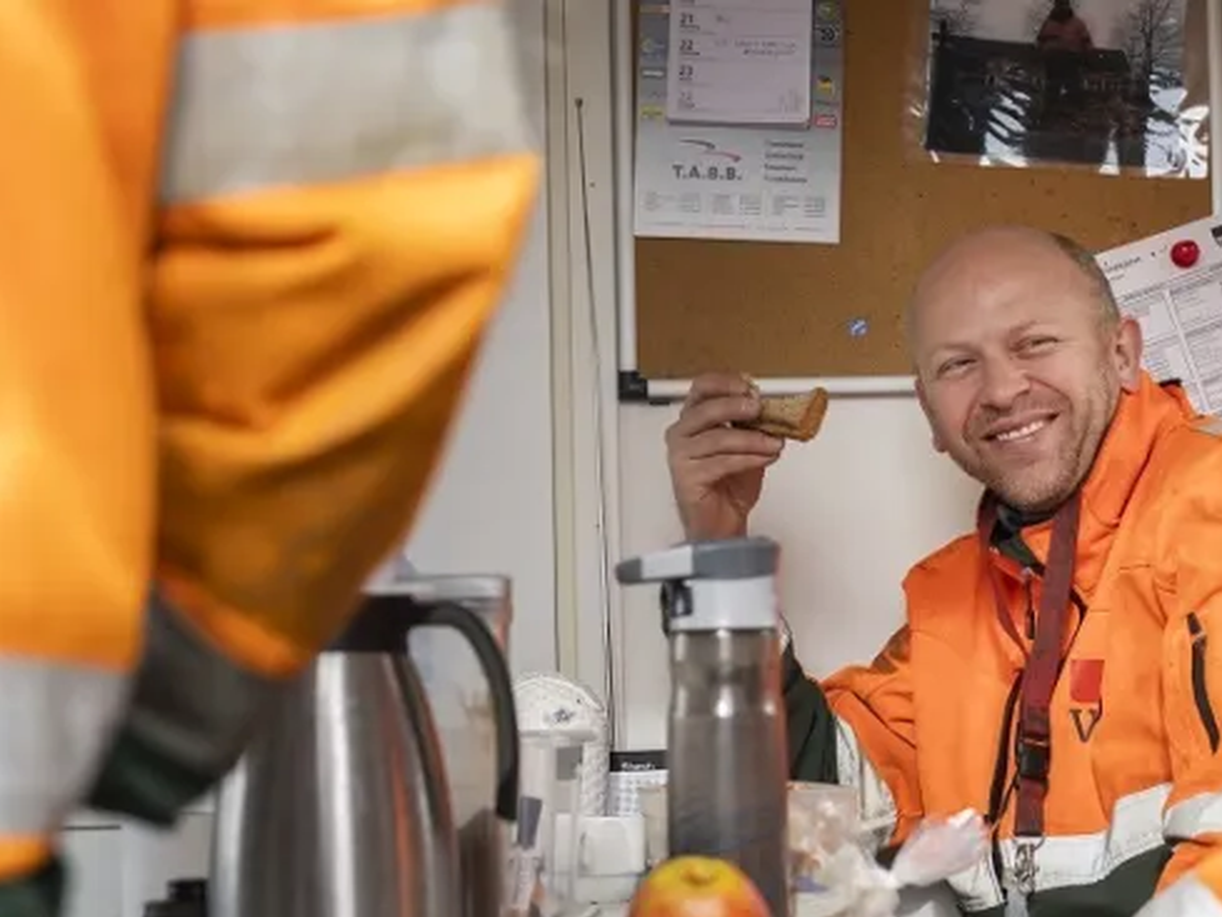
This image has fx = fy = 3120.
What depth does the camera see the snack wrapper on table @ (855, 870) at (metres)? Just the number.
1.917
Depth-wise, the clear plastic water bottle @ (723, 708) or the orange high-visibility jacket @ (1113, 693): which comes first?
clear plastic water bottle
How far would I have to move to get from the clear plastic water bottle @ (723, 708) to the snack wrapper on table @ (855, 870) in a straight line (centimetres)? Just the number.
19.3
